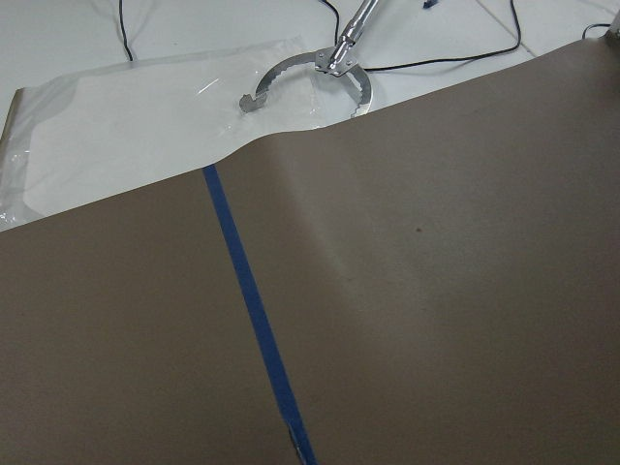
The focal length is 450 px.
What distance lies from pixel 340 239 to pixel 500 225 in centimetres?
10.9

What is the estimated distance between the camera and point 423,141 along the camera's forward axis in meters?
0.35

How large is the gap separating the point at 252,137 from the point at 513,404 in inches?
14.60

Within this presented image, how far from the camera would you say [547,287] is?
280 millimetres

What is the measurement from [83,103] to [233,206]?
334 millimetres

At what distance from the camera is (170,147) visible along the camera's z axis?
19.60 inches

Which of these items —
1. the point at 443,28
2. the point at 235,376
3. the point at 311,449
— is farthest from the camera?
the point at 443,28

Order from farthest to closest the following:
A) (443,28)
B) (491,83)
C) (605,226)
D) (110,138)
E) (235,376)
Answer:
1. (443,28)
2. (110,138)
3. (491,83)
4. (605,226)
5. (235,376)

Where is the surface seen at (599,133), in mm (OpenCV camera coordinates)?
(220, -78, 342)

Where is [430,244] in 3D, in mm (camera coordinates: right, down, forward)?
(80, 6, 302)

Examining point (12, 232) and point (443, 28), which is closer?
point (12, 232)

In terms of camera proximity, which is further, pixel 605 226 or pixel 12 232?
pixel 12 232

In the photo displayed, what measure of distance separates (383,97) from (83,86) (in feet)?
1.20

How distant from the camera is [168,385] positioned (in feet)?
0.87

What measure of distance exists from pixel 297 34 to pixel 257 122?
16.7cm

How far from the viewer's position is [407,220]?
313 millimetres

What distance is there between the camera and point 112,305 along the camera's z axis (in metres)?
0.29

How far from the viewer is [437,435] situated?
241 millimetres

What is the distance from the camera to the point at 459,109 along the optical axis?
363mm

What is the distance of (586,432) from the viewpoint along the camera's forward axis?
0.777 ft

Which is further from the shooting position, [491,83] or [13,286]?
[491,83]

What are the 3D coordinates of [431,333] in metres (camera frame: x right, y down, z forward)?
(0.073, 0.059, 0.270)

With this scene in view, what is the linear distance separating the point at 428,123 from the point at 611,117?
14.1 cm
